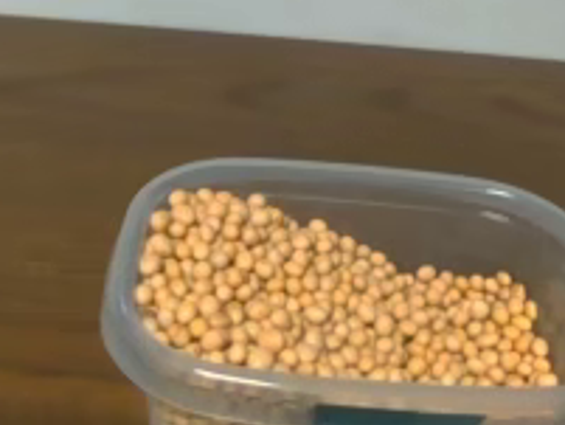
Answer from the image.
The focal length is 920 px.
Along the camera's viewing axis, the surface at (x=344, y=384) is 24.5 cm out.
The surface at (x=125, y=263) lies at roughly 27.4 cm from the camera.
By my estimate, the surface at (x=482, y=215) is 33.4 cm from the camera.
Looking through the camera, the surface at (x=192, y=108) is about 51.8 cm away.
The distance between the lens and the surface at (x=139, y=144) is 47.9 cm.
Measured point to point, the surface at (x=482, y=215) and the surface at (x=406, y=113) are 21.0 cm apart.
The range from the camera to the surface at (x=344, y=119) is 52.2 cm.
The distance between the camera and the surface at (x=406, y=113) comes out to 53.6 cm.
